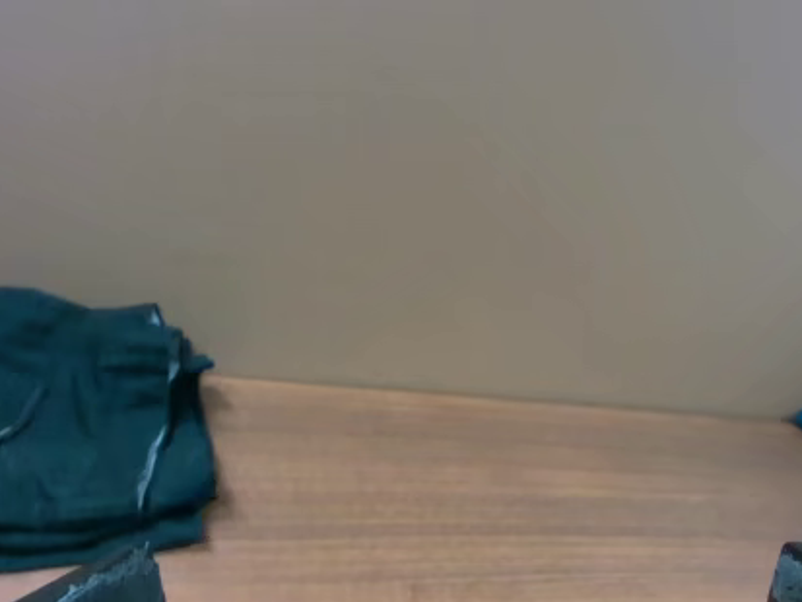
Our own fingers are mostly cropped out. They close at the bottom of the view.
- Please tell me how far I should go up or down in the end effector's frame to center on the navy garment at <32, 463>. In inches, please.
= down 6.5
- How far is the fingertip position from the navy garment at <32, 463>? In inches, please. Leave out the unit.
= 16.0
